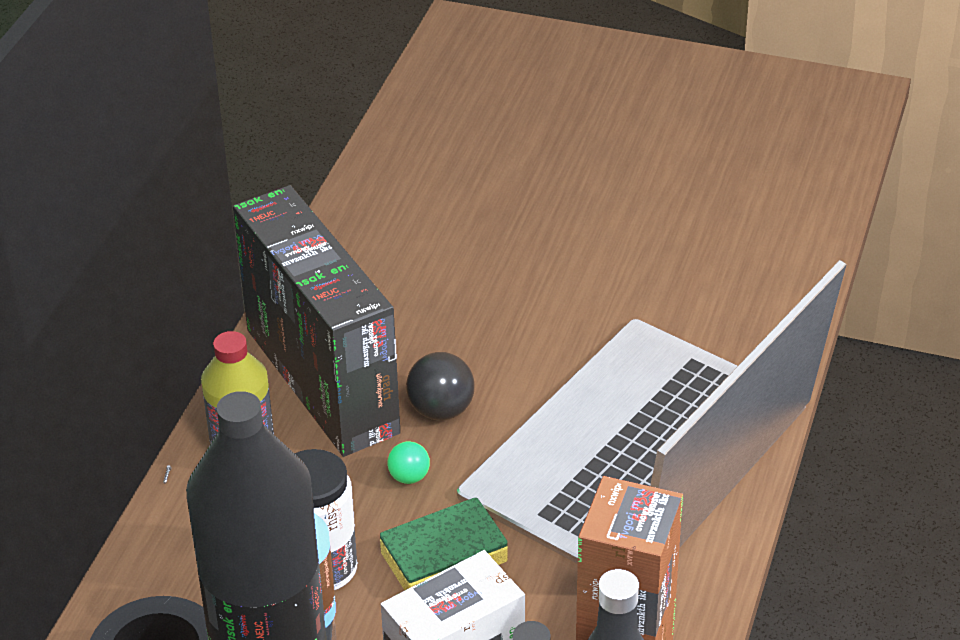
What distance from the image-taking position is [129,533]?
1.990 m

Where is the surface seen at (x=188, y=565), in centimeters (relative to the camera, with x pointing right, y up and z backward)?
(-26.6, -22.4, -195.9)

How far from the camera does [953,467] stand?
335.1cm

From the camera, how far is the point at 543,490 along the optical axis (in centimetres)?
200.7

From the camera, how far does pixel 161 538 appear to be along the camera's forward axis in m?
1.985

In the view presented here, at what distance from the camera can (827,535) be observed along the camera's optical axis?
3249mm

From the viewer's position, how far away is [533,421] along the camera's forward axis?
207.6 cm

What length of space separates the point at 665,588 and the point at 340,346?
16.19 inches

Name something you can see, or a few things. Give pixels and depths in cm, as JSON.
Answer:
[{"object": "ball", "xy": [440, 386], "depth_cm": 205.0}, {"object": "box", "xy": [318, 319], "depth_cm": 197.6}]

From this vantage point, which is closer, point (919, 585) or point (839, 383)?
point (919, 585)

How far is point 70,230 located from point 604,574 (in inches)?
43.25

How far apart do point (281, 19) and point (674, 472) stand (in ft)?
8.695

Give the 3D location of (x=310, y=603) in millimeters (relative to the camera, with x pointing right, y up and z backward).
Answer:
(-123, -206, -1558)

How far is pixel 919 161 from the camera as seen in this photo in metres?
3.302

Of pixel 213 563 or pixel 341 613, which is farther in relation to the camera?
pixel 341 613

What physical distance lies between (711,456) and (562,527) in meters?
0.162

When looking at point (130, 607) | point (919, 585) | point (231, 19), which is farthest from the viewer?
point (231, 19)

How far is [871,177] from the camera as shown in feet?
7.784
